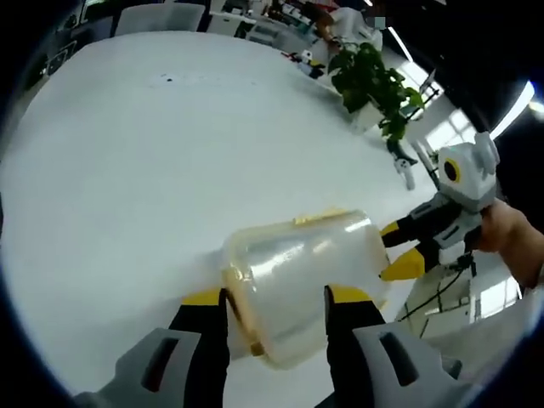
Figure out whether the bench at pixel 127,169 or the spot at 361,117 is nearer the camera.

The bench at pixel 127,169.

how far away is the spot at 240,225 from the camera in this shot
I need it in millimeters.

202 mm.

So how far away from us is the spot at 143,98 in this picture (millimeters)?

210 mm.

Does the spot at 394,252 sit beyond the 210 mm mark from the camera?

Yes.

